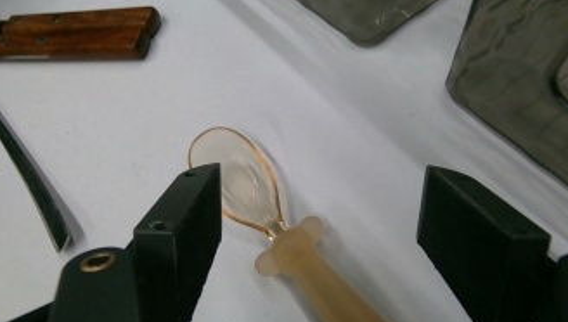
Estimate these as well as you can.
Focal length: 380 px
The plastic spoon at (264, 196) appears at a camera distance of 147 millimeters.
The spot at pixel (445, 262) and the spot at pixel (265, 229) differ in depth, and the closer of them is the spot at pixel (445, 262).
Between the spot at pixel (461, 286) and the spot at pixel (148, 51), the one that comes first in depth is the spot at pixel (461, 286).
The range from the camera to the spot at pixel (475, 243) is 73 millimeters.
